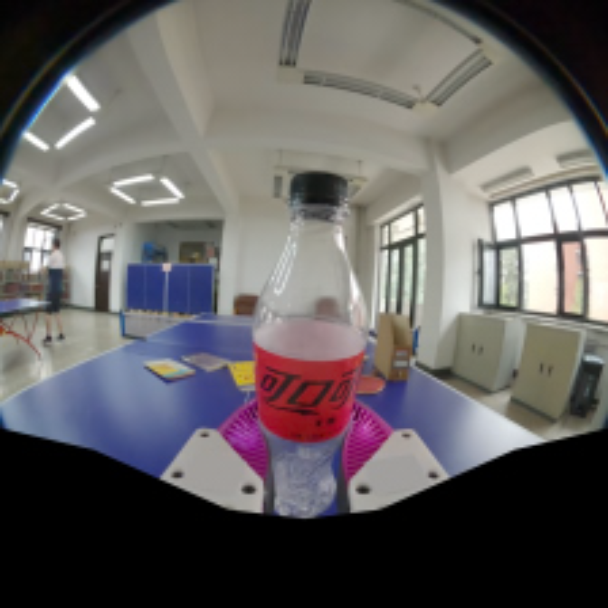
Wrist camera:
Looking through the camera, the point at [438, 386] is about 78 cm away.
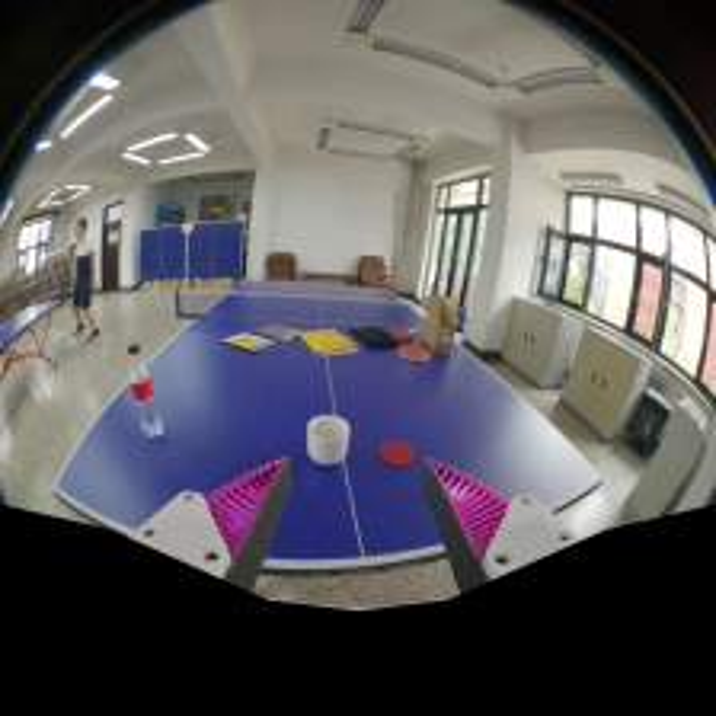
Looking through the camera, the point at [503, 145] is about 252 cm away.
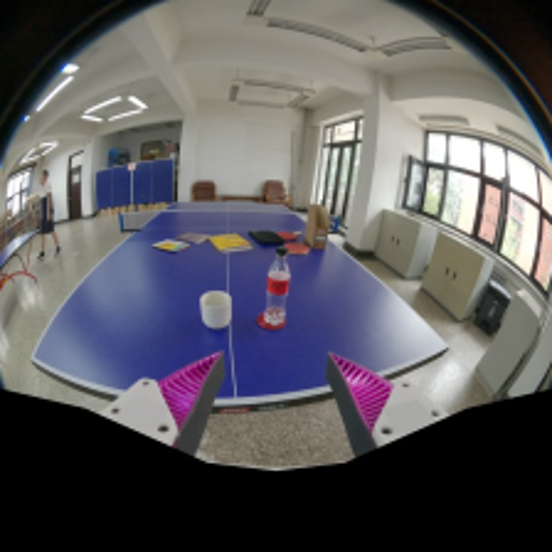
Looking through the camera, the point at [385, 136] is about 270 cm away.
